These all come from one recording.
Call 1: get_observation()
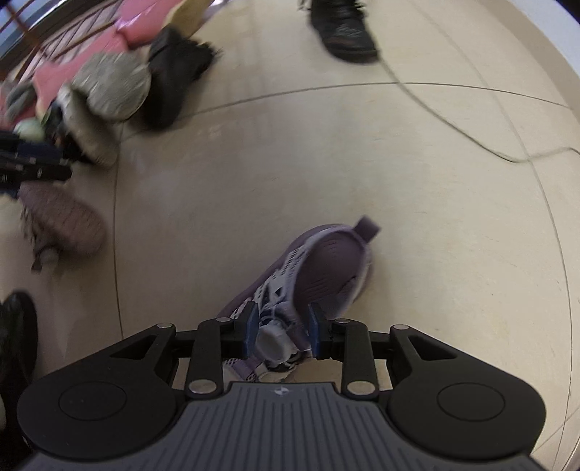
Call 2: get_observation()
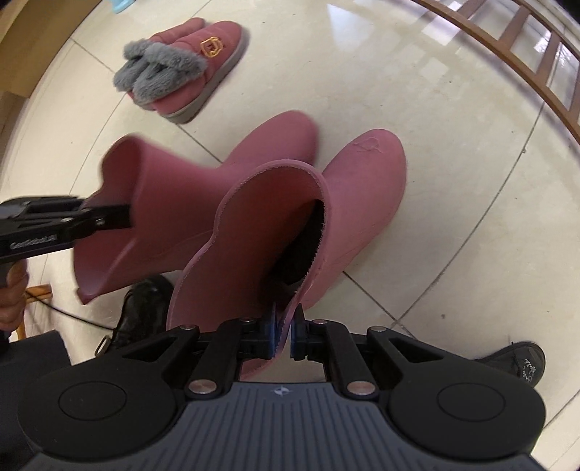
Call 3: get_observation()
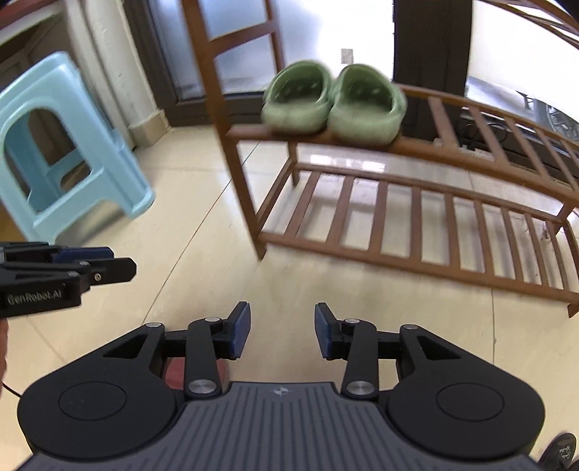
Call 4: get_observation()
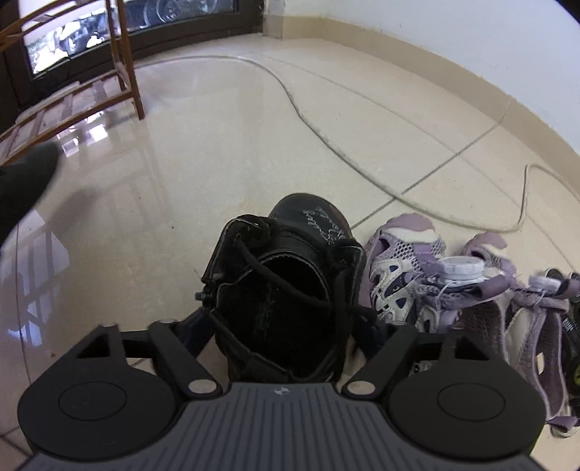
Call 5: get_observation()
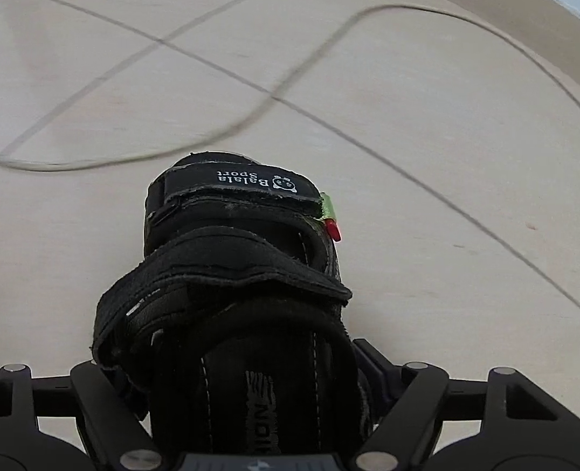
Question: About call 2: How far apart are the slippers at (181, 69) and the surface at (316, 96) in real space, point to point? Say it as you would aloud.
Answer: one hundred eighty-one millimetres

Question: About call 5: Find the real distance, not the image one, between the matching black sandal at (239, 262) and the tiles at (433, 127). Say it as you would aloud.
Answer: two hundred eighty-nine millimetres

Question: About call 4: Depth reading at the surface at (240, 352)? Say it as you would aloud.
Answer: eighty-nine millimetres

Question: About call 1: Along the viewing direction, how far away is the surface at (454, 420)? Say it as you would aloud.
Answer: forty millimetres

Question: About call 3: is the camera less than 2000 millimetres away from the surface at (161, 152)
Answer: yes

